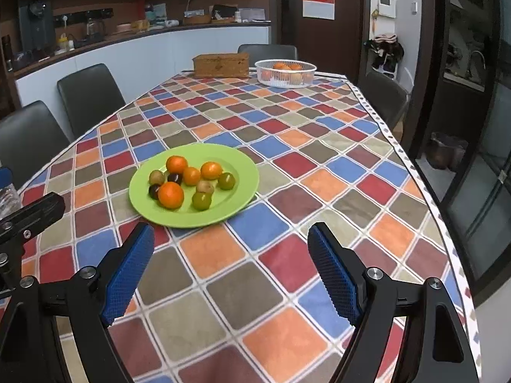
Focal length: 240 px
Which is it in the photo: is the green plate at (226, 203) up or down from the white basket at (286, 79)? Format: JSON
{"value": "down"}
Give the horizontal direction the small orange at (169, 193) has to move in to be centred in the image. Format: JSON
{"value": "right"}
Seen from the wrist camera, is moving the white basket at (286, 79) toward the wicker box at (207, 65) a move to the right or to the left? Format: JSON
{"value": "left"}
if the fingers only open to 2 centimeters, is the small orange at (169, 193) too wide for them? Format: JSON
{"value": true}
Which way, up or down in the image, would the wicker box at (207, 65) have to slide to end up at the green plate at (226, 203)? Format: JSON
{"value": "down"}
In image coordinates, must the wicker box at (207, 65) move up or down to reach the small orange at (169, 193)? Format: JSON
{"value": "down"}
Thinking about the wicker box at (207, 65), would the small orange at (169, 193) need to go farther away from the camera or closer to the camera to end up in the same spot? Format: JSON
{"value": "farther"}
